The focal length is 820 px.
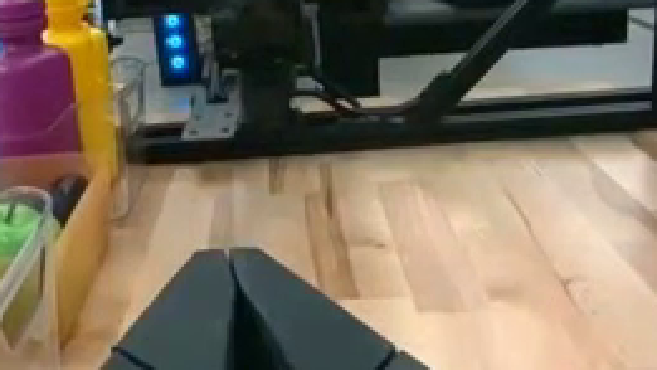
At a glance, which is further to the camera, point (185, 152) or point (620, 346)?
point (185, 152)

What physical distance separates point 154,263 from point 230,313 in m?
0.502

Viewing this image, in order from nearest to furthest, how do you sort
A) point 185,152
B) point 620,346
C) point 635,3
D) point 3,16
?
point 620,346 → point 3,16 → point 185,152 → point 635,3

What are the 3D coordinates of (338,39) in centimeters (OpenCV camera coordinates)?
(0.9, -19.5, 110.4)

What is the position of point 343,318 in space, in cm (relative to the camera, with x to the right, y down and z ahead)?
(0.1, 1.4, 8.7)

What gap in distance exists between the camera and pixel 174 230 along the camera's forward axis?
624mm

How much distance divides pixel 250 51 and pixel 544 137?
10.87 inches

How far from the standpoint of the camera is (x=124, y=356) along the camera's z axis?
73 mm

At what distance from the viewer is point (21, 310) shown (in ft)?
1.163

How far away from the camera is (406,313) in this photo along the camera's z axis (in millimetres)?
502

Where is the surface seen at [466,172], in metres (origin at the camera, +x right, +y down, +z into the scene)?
(0.110, -0.012, 0.716)

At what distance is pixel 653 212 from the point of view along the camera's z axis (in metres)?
0.623

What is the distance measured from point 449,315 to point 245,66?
1.142ft

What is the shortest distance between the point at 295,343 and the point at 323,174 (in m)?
0.647

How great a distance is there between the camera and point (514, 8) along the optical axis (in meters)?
0.760

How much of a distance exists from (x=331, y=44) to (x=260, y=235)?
1.803 feet

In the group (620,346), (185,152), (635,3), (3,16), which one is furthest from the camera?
(635,3)

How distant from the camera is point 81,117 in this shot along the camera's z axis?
64.0 centimetres

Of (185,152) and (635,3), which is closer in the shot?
(185,152)

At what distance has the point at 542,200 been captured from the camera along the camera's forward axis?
0.651 metres

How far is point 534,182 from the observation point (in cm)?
68.4

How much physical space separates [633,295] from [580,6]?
0.626m
